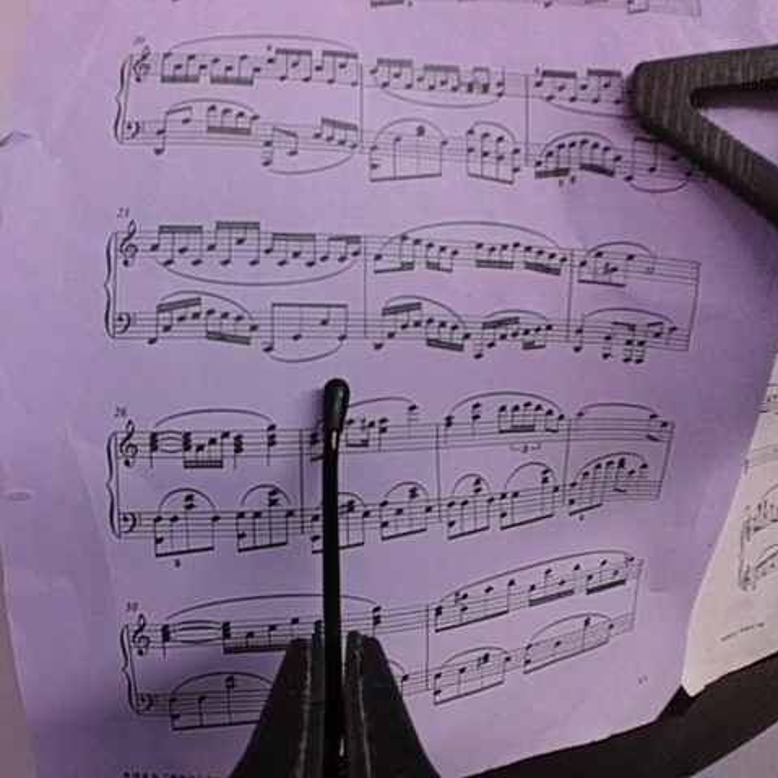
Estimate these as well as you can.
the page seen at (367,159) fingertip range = 11 centimetres
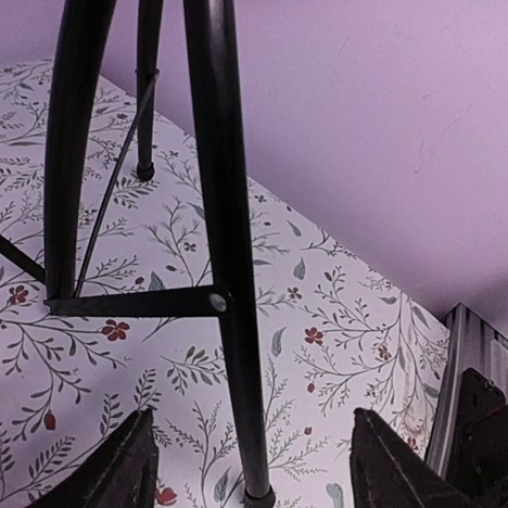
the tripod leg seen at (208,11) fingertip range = 11 centimetres
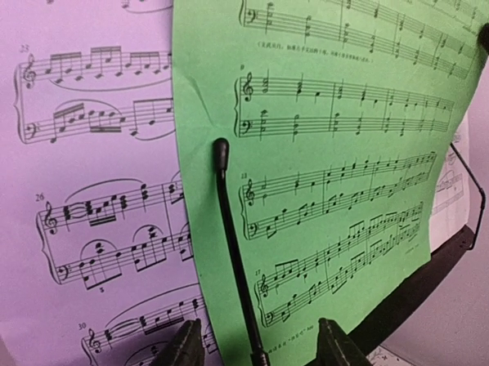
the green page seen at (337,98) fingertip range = 11 centimetres
